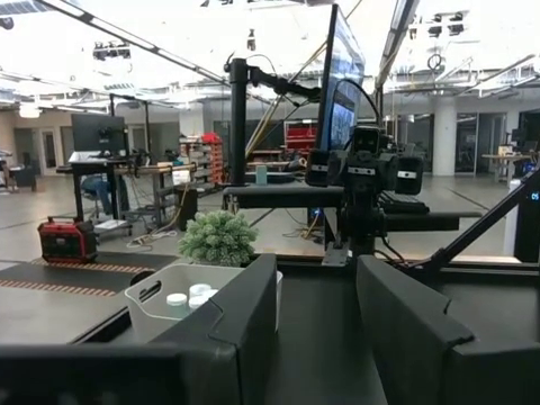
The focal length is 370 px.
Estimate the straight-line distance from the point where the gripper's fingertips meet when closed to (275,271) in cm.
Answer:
2.1

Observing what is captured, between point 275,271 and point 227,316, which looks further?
point 275,271

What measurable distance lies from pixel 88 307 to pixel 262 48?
3157mm

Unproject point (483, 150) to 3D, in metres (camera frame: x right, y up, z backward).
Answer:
(2.431, 0.597, -4.032)

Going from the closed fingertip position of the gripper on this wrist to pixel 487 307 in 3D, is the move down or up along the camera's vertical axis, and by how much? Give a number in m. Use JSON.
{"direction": "down", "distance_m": 0.117}

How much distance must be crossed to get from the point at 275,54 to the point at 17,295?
329.1cm

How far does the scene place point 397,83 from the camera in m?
4.007

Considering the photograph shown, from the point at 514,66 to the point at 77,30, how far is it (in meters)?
4.945

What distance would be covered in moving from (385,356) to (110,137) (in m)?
3.900

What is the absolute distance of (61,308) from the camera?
2197 mm

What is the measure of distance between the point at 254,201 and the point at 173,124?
4223mm

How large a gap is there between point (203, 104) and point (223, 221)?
4066 mm

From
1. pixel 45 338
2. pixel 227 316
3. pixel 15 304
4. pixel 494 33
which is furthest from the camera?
pixel 494 33

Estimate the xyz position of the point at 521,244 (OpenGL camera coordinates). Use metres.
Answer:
(0.456, -0.076, -0.635)

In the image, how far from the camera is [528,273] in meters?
0.525

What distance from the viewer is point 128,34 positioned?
3.803m

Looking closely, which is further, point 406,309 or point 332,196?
point 332,196

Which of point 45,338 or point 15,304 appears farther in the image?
point 15,304

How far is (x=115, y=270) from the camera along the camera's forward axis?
2.710 meters

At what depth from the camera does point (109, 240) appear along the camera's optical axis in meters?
3.439

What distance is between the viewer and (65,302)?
2.271 m

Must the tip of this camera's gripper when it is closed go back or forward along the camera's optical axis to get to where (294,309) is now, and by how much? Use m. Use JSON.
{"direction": "forward", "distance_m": 0.391}

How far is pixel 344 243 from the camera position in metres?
0.720

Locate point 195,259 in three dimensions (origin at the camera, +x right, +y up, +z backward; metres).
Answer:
(-0.131, -0.100, -0.645)

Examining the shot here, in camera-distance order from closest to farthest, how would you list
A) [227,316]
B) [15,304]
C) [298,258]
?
[227,316], [298,258], [15,304]

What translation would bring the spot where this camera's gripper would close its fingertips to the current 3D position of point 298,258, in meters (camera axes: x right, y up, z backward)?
(0.039, -0.084, -0.568)

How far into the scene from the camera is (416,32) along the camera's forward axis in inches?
150.07
